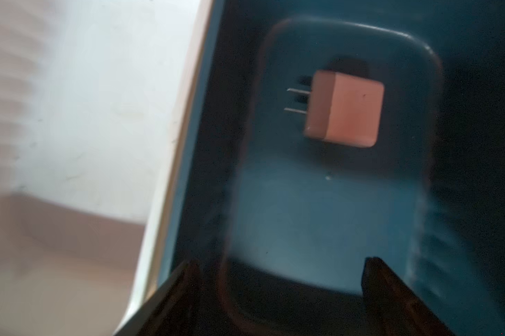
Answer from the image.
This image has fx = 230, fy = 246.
TCP approach offset of the dark blue tray at (315, 224):
65 millimeters
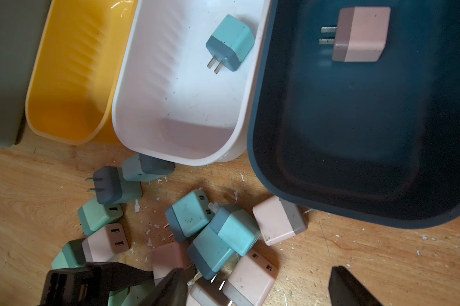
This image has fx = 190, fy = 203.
TCP approach offset of the loose plugs at (214, 226):
87 millimeters
